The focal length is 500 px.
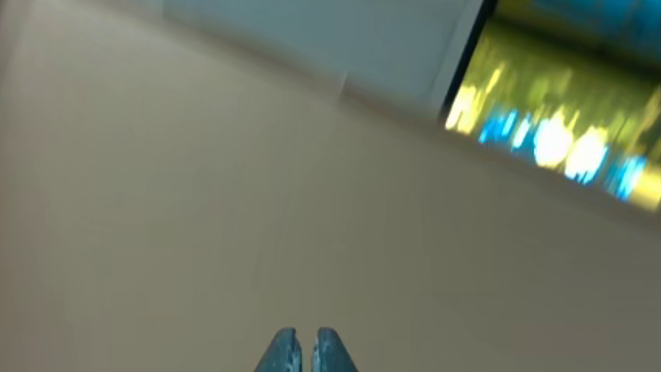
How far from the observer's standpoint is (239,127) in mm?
535

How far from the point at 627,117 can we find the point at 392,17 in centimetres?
80.9

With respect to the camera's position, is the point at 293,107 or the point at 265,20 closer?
the point at 293,107

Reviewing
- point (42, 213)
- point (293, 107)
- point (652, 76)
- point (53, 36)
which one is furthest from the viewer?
point (652, 76)

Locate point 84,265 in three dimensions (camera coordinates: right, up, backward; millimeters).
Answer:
(-317, -103, -634)

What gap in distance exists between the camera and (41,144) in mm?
601

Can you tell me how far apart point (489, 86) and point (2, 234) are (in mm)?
1427

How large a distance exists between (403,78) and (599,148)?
665 millimetres

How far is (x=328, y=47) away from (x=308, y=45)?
66 millimetres

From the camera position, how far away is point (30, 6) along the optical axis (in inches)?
22.86

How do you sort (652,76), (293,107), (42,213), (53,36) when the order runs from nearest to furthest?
(293,107) → (53,36) → (42,213) → (652,76)

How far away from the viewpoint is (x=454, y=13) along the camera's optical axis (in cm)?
159.3

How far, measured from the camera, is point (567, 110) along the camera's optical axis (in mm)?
1627

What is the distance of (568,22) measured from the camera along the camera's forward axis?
157.2cm

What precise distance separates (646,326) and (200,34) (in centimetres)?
51.3

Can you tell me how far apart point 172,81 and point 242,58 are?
0.280ft

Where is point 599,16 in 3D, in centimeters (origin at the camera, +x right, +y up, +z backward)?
(83.1, 52.5, -156.2)

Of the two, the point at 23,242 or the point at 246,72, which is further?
the point at 23,242

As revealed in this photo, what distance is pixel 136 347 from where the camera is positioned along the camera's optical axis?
675mm

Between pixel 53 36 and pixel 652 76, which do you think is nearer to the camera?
pixel 53 36

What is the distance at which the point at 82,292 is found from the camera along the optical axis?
65.9 cm

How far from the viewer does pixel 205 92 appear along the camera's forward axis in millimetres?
545

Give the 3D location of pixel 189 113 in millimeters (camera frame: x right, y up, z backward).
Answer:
(-158, 80, -553)
